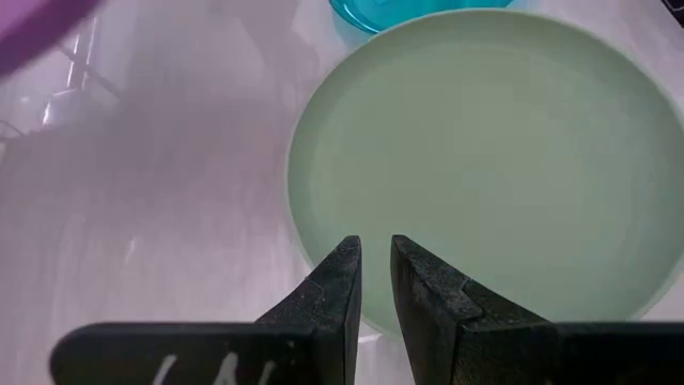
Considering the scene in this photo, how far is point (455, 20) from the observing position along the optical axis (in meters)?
0.216

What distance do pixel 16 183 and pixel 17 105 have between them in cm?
8.6

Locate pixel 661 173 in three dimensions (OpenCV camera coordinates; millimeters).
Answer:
(148, -10, 161)

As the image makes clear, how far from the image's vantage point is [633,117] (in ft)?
0.569

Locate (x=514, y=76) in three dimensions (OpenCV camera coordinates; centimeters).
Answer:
(10.5, -7.4, 21.2)

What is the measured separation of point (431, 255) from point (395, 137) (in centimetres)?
14.6

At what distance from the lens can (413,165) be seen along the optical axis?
21.6 centimetres

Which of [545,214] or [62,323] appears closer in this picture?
[545,214]

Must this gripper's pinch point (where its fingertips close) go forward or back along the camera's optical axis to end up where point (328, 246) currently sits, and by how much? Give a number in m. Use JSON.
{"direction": "forward", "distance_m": 0.079}

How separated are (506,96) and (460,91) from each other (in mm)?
28

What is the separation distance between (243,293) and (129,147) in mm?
155

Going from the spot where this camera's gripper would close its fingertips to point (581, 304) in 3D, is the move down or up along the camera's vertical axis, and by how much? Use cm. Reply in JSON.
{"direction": "down", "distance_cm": 3.1}

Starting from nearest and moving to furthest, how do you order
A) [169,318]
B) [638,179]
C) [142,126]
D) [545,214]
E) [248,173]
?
[638,179]
[545,214]
[169,318]
[248,173]
[142,126]

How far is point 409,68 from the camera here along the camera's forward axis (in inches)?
9.25

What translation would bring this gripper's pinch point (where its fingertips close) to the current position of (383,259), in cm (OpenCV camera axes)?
(1.1, 1.6, 8.0)

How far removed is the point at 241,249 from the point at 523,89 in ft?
0.656

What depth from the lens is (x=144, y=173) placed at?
25.4cm

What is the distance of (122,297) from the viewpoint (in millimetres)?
220

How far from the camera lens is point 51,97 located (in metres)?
0.304

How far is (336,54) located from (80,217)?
22.4 cm

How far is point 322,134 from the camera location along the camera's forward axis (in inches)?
8.87

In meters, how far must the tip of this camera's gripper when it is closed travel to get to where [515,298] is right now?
0.102

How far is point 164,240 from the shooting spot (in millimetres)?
230

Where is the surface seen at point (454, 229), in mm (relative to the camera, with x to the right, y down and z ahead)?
(63, 19, 197)

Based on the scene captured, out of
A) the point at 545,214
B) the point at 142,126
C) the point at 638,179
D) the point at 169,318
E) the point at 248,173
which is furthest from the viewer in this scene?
the point at 142,126

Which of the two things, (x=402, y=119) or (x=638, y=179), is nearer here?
(x=638, y=179)
